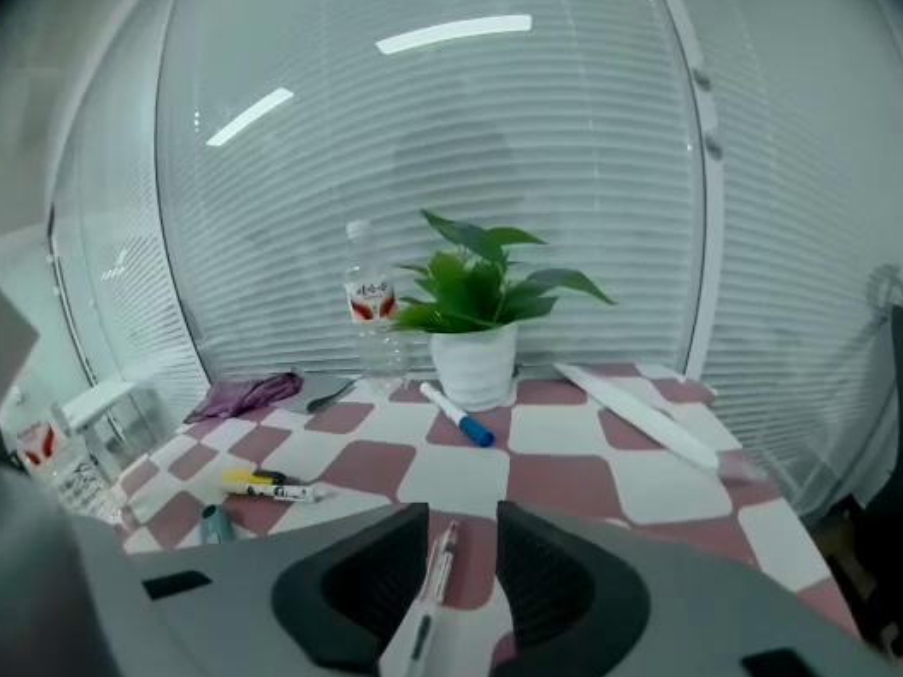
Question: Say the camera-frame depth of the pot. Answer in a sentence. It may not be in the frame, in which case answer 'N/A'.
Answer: It's roughly 26 centimeters from the lens.

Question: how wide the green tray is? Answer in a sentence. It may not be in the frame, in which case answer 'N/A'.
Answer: N/A

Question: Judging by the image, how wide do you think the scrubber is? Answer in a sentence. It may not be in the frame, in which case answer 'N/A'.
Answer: N/A

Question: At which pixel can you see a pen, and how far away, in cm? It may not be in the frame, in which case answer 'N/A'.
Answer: (430, 585), 13 centimeters

